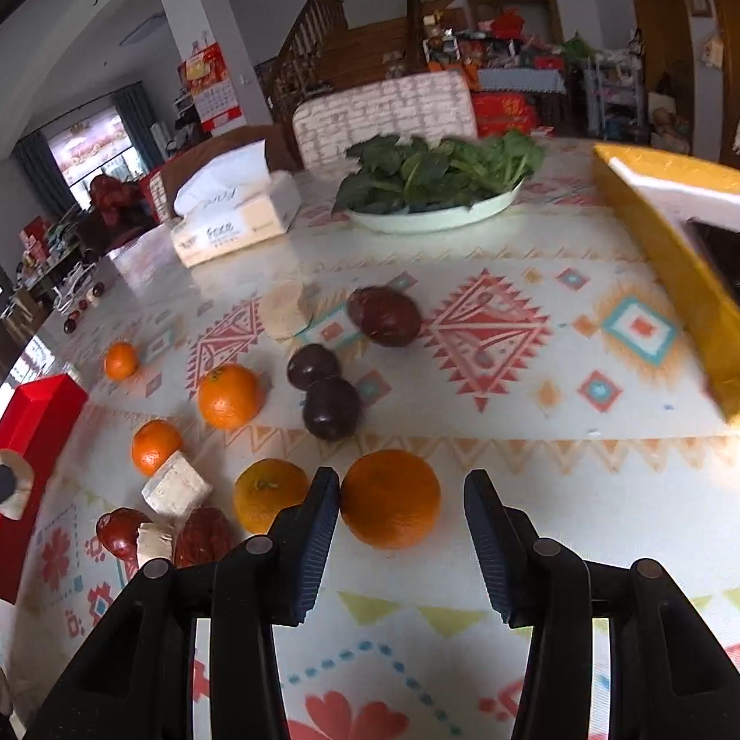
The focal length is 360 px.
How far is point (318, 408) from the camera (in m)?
0.153
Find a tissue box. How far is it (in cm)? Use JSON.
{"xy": [241, 217], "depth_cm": 31.7}
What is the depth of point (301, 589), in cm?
6.8
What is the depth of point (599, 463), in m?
0.129
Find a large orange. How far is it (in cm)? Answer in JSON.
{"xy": [390, 493], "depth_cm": 11.0}
